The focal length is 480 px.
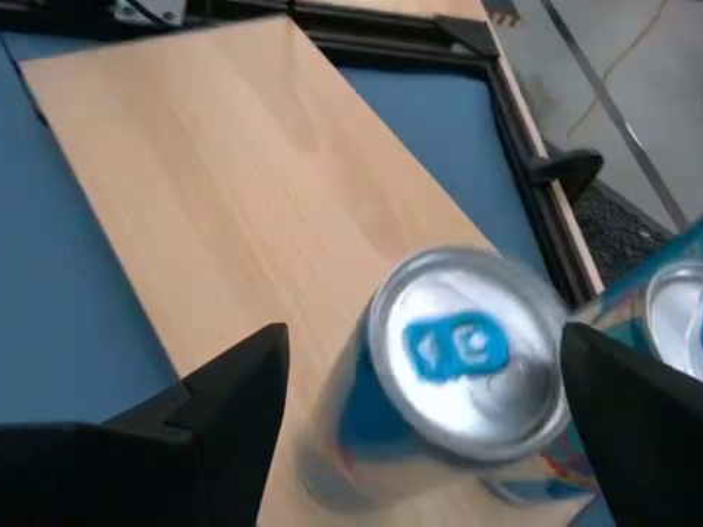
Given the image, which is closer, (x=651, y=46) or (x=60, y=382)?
(x=60, y=382)

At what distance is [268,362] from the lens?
90 mm

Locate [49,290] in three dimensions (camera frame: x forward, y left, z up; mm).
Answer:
(274, 166, -15)

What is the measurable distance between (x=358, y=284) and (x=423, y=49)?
0.921 ft

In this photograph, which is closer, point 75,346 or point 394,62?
point 75,346

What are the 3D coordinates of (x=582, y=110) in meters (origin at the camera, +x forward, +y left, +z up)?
(1.854, -0.928, 0.615)

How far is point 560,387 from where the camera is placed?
0.339 ft

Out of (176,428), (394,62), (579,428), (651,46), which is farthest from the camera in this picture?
(651,46)

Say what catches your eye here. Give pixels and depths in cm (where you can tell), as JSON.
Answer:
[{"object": "shelf", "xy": [248, 191], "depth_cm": 27.8}, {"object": "blue-topped can", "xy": [465, 352]}]

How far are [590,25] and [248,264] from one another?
2.569 metres

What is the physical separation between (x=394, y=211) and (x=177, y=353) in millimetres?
143

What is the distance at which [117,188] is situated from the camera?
26.7 centimetres

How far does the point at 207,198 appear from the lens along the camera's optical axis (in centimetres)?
27.2

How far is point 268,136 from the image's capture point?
0.992 feet

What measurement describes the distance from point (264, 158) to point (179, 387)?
0.766 feet

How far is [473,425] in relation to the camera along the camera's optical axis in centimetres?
9.9

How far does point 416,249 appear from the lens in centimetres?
27.4

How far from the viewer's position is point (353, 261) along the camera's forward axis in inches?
10.43
